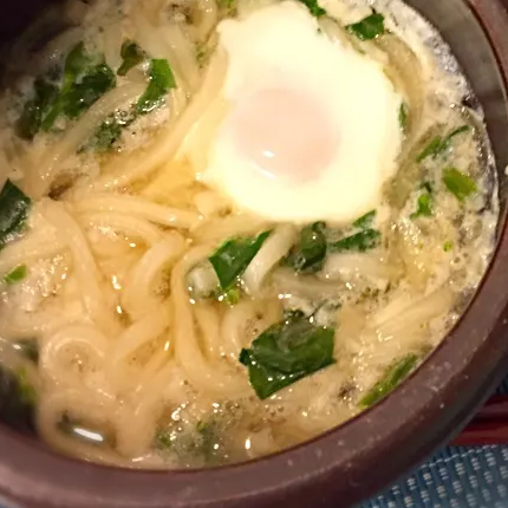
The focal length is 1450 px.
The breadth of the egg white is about sixty-three millimetres.
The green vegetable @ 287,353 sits three hundred sixty-seven millimetres from the camera.
